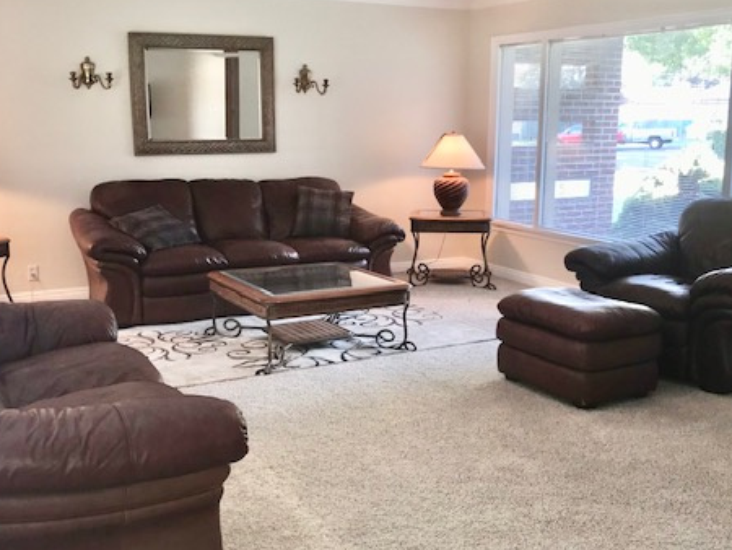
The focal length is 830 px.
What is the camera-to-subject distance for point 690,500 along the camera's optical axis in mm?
3026

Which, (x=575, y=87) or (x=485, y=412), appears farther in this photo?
(x=575, y=87)

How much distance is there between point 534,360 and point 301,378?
4.02 feet

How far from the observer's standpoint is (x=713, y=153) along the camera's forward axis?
17.5 feet

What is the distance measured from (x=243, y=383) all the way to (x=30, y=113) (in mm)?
2843

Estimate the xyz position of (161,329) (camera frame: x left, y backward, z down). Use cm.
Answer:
(134, -544, 36)

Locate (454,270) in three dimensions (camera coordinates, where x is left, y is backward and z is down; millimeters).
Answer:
(-751, -7034, -34)

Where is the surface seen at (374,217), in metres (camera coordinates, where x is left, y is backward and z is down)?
(-0.07, -6.46, -0.45)

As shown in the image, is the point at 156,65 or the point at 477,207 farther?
the point at 477,207

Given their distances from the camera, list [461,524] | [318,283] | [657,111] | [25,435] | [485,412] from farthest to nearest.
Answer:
[657,111], [318,283], [485,412], [461,524], [25,435]

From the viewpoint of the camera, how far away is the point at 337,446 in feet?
11.5

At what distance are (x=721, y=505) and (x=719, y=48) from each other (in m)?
3.32

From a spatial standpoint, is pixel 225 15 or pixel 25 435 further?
pixel 225 15

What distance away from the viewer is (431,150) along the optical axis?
7381 mm

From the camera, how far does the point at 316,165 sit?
696cm

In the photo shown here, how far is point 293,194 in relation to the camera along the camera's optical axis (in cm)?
652

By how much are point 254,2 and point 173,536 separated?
516 centimetres

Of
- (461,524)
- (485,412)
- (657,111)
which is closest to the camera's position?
(461,524)

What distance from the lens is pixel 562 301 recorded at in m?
4.12

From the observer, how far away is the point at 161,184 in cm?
614

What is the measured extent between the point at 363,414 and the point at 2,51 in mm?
3755

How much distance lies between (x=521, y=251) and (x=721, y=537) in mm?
4440

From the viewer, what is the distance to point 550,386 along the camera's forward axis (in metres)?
4.07
